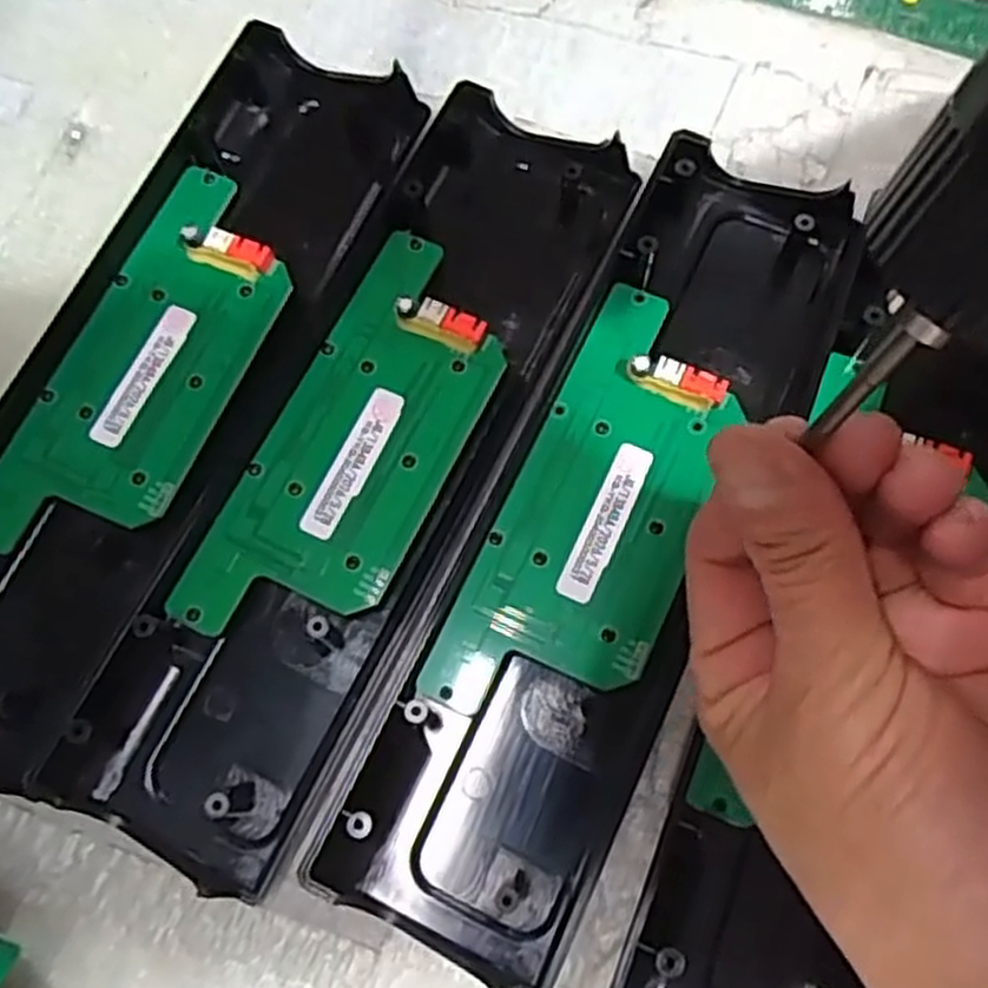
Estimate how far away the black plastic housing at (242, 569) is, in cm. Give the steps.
Opposite edges: (489, 92), (72, 811)
Actual size ≈ 24.8 cm
Apparent size = sqrt((489 - 72)^2 + (811 - 92)^2) = 831 px
Focal length ≈ 880 px
Distance from the camera = focal length * actual size / apparent size = 880 * 24.8 / 831 = 26.3 cm
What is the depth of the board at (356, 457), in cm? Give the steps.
Opposite edges: (441, 247), (202, 635)
Actual size ≈ 13.5 cm
Apparent size = sqrt((441 - 202)^2 + (635 - 247)^2) = 456 px
Distance from the camera = focal length * actual size / apparent size = 880 * 13.5 / 456 = 26.1 cm
